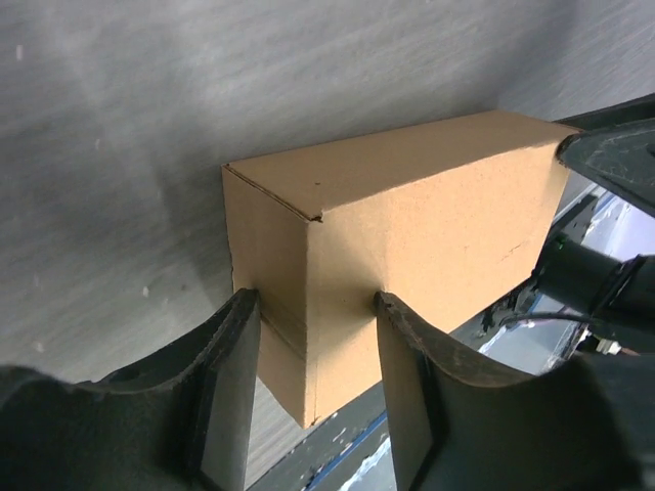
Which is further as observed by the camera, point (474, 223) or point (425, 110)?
point (425, 110)

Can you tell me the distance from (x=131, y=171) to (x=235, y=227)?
0.04 m

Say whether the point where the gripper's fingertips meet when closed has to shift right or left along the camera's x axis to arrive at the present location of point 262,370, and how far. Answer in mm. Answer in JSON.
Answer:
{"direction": "left", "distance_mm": 23}

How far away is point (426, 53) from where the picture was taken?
178 mm

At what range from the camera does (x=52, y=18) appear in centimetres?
9.2

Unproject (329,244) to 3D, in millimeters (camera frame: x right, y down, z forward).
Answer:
(0, -1, 116)

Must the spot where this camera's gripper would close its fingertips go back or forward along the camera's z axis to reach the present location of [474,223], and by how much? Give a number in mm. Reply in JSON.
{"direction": "forward", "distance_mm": 22}

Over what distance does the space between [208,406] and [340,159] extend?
97 millimetres

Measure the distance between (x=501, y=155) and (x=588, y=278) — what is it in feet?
0.89

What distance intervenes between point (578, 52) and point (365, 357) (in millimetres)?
267

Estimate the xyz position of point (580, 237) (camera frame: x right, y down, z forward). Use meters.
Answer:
(0.297, -0.012, 0.469)

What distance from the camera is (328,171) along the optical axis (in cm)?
13.5

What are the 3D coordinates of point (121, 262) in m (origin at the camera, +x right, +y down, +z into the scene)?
(-0.067, 0.005, 0.130)

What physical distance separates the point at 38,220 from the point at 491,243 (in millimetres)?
178

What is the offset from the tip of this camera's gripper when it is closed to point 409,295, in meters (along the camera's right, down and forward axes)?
(0.036, 0.001, 0.011)

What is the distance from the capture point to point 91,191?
0.11 meters

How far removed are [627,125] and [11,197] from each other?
9.23 inches

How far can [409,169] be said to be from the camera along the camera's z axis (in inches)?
5.55

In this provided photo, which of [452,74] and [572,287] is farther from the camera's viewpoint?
[572,287]

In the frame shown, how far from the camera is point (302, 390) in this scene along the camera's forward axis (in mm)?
141

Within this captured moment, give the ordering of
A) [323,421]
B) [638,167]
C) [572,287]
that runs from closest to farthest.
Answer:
[638,167], [323,421], [572,287]

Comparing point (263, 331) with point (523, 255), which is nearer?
point (263, 331)

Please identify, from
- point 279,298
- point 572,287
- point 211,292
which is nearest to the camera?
point 279,298

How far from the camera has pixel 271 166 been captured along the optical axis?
137mm

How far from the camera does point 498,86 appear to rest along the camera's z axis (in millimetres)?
228

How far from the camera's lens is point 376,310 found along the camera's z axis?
144mm

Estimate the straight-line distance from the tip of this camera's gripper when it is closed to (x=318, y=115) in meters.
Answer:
0.07
